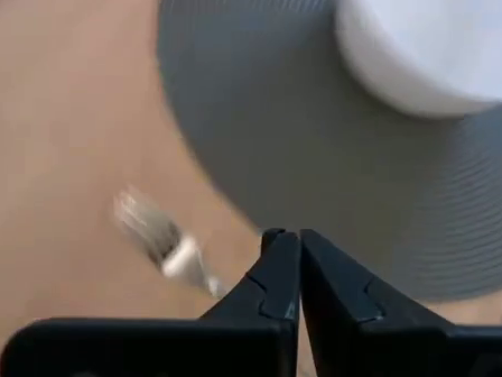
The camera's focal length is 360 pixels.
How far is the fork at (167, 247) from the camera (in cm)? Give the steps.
True span ≈ 2.6 cm
Endpoints: (152, 262), (185, 231)
Span in pixels = sqrt((185 - 152)^2 + (262 - 231)^2) = 45 px
Distance = focal length * true span / span in pixels = 360 * 2.6 / 45 = 20.8 cm
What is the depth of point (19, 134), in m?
0.22
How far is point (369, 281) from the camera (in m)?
0.07
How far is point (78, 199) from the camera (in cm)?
22.0
